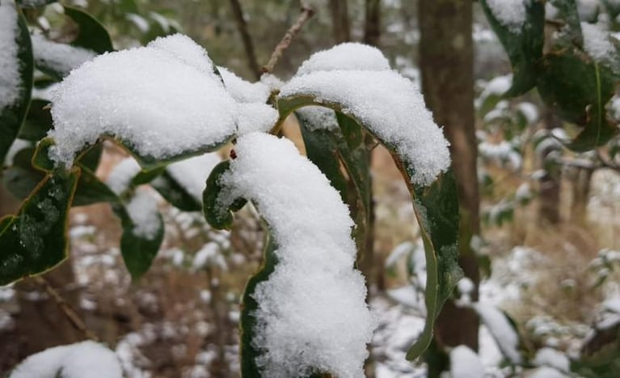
Say the depth of the glossy leaf at (428, 218). Report lengths in mm. No need to be exact. ~261 mm.
Say the depth of the dark green leaf at (212, 201). Report lengths in mm. No need to be exact. ~268 mm.
Say the depth of the twig at (288, 38). Report lengths in mm. No need to be exact. ~337 mm.
Say the depth of the surface at (250, 119). Report lengths in mm. No need to be exact. ~276 mm.
